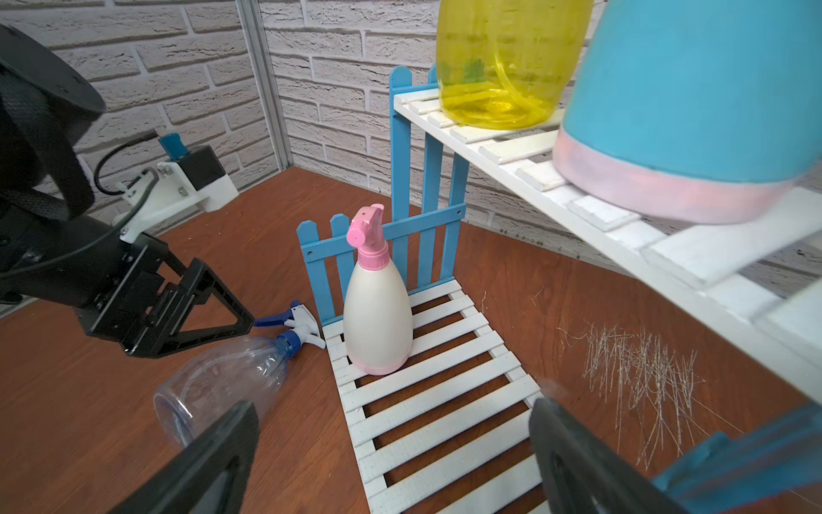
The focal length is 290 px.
**Question:** If I want to set a napkin beside the yellow bottle @ column 509, row 45 on the side facing the cream-white bottle @ column 378, row 330, which side of the yellow bottle @ column 509, row 45 is that in the image, right or left?
**Answer:** Left

**Question:** Moving the cream-white bottle @ column 378, row 330 and the yellow bottle @ column 509, row 45 only sideways so that one eclipses the other as seen from the camera, which does the eclipsing, the yellow bottle @ column 509, row 45 or the cream-white bottle @ column 378, row 330?
**Answer:** The yellow bottle

**Question:** To crop this photo so the cream-white bottle @ column 378, row 330 is cut out but the yellow bottle @ column 509, row 45 stays in, which side should be trimmed: right or left?
**Answer:** Left

